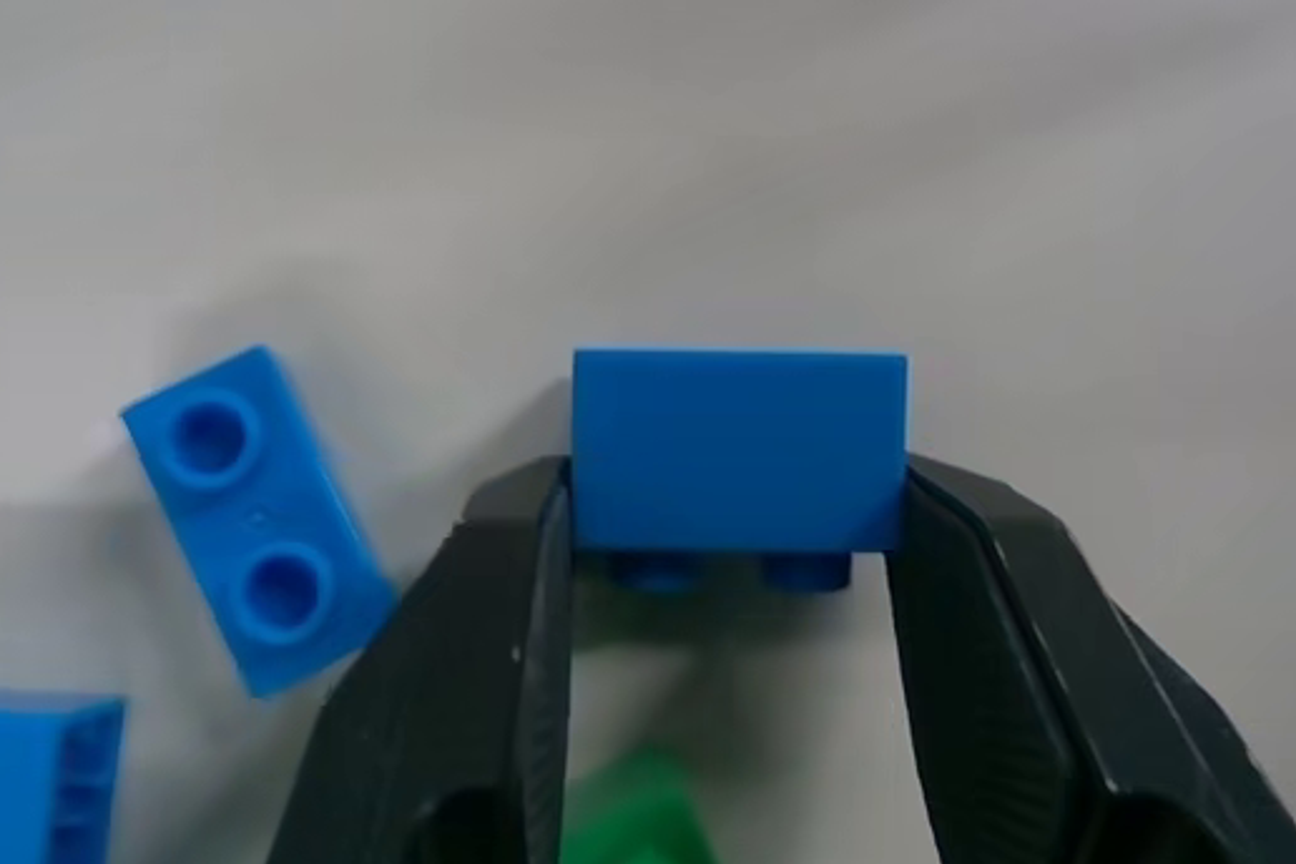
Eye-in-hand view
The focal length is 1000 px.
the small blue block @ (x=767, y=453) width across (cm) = 2
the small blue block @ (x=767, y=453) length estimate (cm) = 3
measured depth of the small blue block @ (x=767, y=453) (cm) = 10
